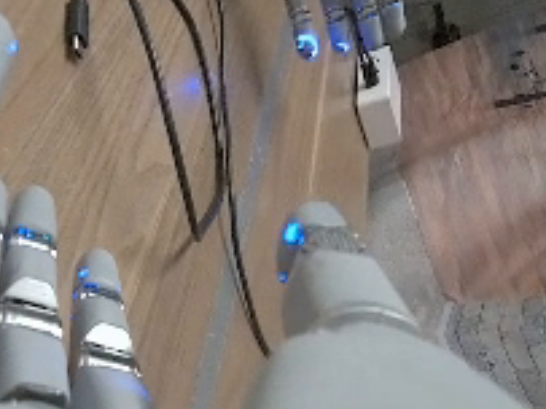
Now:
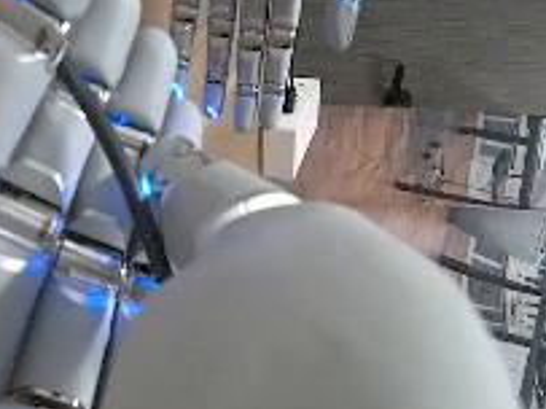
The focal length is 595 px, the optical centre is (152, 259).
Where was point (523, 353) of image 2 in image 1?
out of view
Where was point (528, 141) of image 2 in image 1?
out of view
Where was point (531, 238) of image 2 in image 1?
out of view
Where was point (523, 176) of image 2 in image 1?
out of view
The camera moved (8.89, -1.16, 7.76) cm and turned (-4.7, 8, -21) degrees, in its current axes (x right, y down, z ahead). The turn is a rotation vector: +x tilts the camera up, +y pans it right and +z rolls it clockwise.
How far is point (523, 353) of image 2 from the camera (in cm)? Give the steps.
Same point in image 1: out of view, so can't triangulate
Estimated depth ~ 61.2 cm
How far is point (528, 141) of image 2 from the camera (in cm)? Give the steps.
Same point in image 1: out of view, so can't triangulate
Estimated depth ~ 86.7 cm
